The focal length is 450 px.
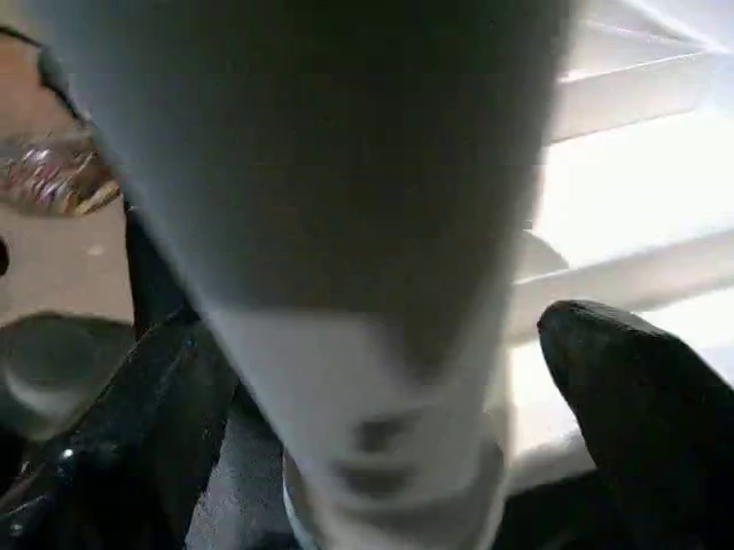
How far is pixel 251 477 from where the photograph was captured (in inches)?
6.62

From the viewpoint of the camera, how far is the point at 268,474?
0.552 feet

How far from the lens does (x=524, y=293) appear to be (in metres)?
0.20

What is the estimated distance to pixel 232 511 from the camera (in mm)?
161

